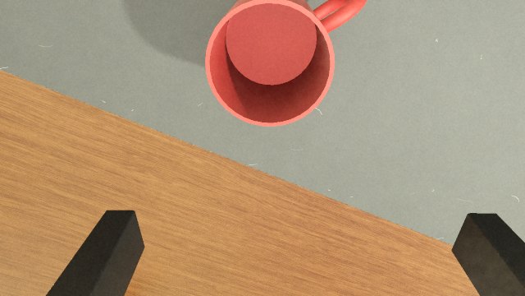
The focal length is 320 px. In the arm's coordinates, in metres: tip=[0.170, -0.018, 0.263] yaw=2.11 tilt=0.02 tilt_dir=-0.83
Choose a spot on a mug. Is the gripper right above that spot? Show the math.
Mug: at (275, 57)
Going straight down, the gripper lands at: (283, 47)
Error right in the image ≈ -0.007 m
Error up in the image ≈ -0.010 m
Image right, in the arm's axes = (cos(yaw), sin(yaw)) = (cos(2.11), sin(2.11)) = (-0.513, 0.858)
Image up, in the arm's axes = (-sin(yaw), cos(yaw)) = (-0.858, -0.513)
Move = error right × image right + error up × image up = -0.007 × (-0.513, 0.858) + (-0.010) × (-0.858, -0.513) = (0.012, -0.001) m
Goal = tip + move = (0.170, -0.018) + (0.012, -0.001) = (0.182, -0.019) m
Distance to move = √(0.012² + (-0.001)²) = 0.012 m
Lined up (within 0.02 m)? 0.012 < 0.02, so yes
